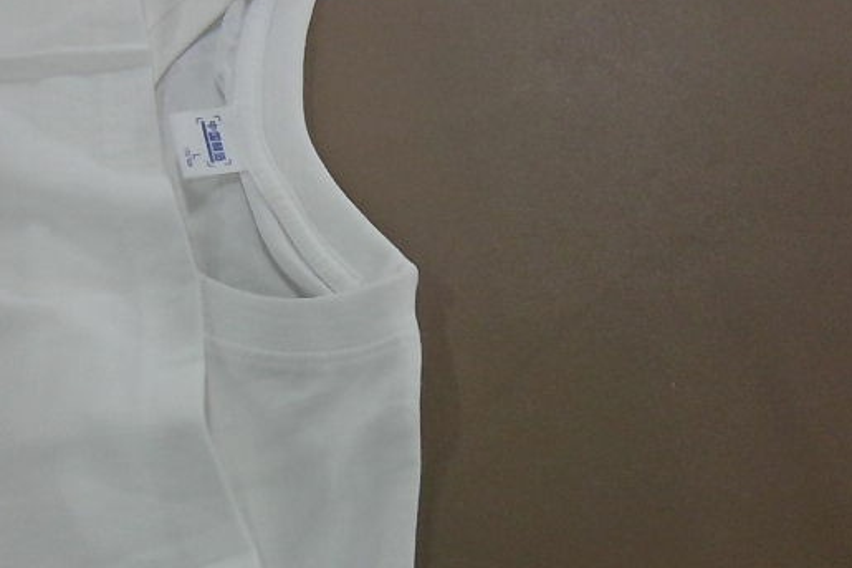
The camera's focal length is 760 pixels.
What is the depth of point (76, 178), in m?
0.311
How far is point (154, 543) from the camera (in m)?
0.239
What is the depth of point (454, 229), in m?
0.282
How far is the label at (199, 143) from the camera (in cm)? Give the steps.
Actual size ~ 2.3 cm
Opposite edges: (174, 147), (228, 139)
Apparent size = sqrt((228 - 174)**2 + (147 - 139)**2) = 55 px
Distance = focal length * actual size / apparent size = 760 * 2.3 / 55 = 31.8 cm
